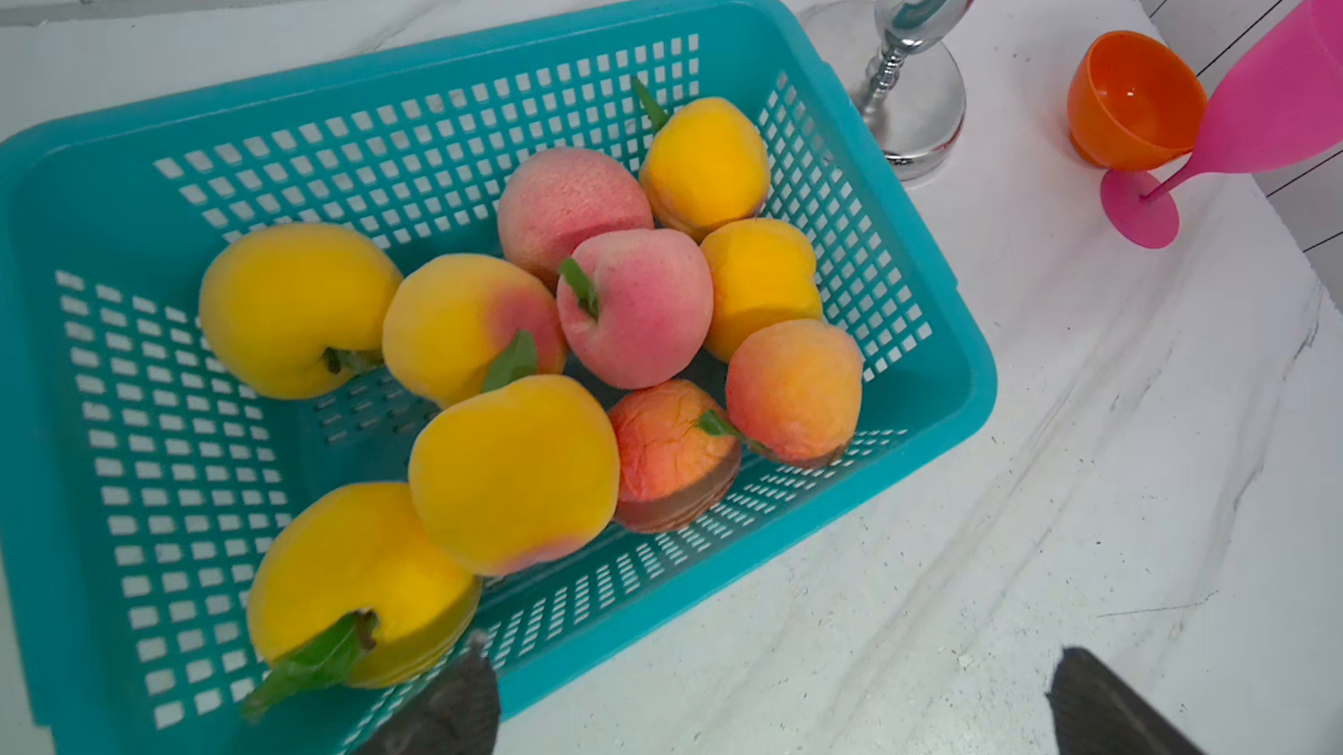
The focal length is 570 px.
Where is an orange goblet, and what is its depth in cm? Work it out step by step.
Pixel: (1135, 102)
Opposite edges: (1116, 170), (1155, 39)
Size in the image = √((1155 − 1116)² + (170 − 39)²) = 137 px
True size ≈ 11.0 cm
Depth = focal length × true size ÷ size in the image = 570 × 11.0 ÷ 137 = 45.8 cm
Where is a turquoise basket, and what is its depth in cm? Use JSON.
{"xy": [935, 259], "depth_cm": 28.9}
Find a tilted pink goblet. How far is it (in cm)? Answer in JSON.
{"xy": [1299, 93], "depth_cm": 33.5}
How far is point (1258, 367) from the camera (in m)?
0.445
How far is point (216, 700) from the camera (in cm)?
19.9
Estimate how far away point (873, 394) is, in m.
0.332
